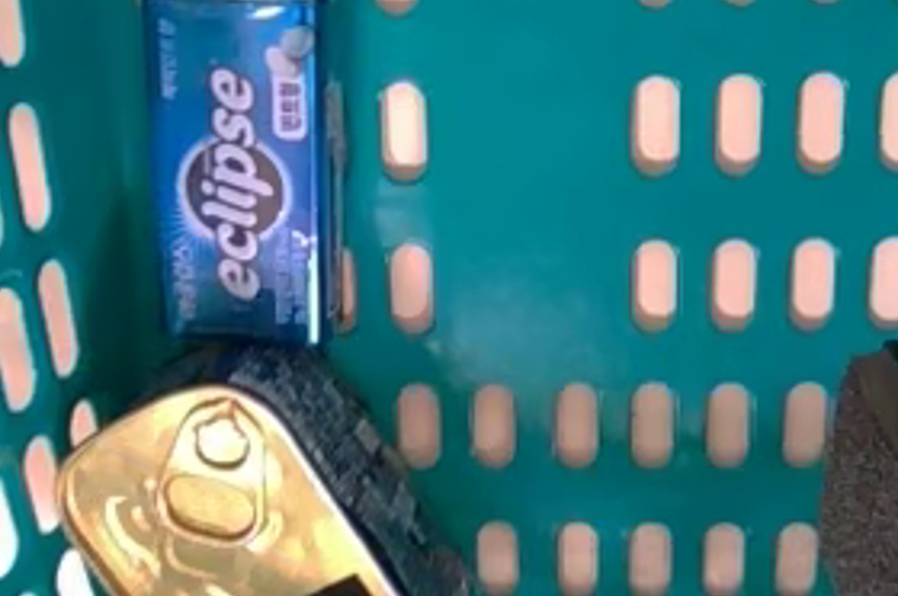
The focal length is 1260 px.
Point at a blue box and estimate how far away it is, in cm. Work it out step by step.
Location: (245, 110)
Endpoints: (151, 169), (337, 162)
Apparent size = √((337 - 151)² + (169 - 162)²) = 186 px
Physical size ≈ 4.0 cm
Depth = focal length · physical size / apparent size = 1260 · 4.0 / 186 = 27.1 cm
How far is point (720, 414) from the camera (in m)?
0.297
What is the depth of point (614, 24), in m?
0.272
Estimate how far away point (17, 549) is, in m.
0.256
